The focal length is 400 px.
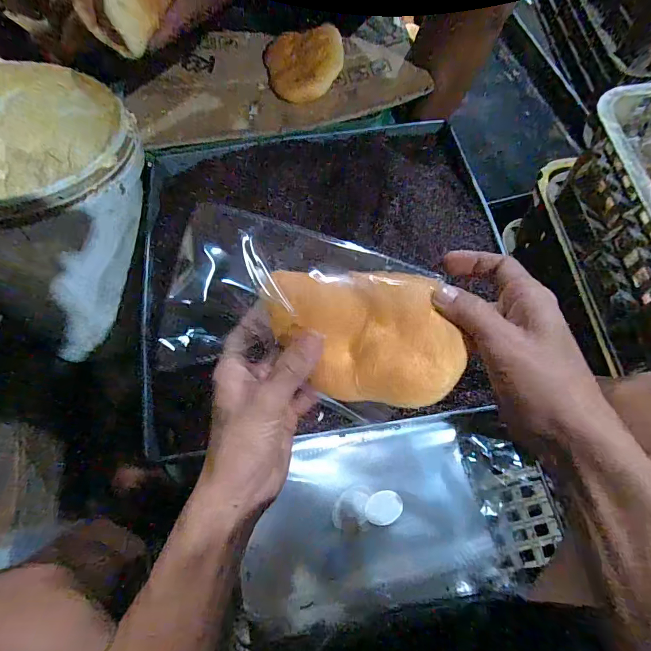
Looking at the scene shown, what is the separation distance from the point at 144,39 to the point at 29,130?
0.319 m

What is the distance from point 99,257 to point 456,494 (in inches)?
21.12

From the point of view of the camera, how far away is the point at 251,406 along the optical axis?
0.836ft

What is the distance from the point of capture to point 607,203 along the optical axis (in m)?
0.456

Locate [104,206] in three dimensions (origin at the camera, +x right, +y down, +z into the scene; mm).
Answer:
(-273, -147, 498)

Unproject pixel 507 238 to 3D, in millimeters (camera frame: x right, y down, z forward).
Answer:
(320, -153, 706)

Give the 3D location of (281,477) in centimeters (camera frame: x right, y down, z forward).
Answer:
(-3.0, 10.5, 27.8)

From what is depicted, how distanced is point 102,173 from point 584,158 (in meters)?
0.578

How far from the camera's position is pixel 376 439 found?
1.433 feet

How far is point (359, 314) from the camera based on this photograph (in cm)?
26.6

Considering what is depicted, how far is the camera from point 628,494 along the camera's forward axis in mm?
210

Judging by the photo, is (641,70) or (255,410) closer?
(255,410)

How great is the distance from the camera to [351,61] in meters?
0.642

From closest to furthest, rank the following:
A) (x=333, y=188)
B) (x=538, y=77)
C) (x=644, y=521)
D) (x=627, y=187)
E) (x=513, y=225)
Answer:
(x=644, y=521) < (x=627, y=187) < (x=333, y=188) < (x=513, y=225) < (x=538, y=77)

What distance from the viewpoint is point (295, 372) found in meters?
0.254

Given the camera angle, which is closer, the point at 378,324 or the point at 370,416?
the point at 378,324

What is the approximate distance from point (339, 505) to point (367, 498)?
3.0 cm

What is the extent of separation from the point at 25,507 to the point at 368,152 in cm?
69.9

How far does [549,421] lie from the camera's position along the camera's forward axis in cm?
22.8

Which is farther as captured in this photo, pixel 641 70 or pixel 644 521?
pixel 641 70

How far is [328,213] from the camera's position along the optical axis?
0.543 m

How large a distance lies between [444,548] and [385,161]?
493 millimetres

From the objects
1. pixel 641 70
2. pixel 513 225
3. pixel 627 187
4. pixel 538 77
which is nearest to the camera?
pixel 627 187
